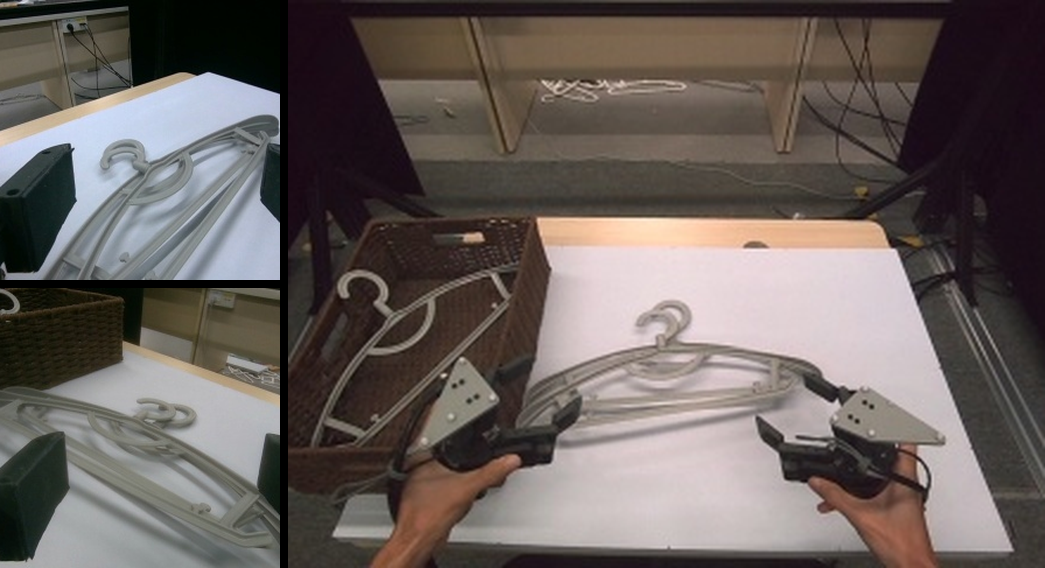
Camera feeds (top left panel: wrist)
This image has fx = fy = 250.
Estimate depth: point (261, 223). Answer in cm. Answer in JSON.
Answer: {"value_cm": 28.6}
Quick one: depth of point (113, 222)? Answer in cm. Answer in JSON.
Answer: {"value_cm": 27.4}
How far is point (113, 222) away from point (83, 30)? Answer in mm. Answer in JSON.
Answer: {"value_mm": 1617}
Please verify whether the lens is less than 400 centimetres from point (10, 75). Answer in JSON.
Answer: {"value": true}
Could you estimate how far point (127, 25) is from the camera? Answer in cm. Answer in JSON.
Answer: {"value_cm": 179.4}
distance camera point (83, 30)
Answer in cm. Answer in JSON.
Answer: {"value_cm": 164.2}
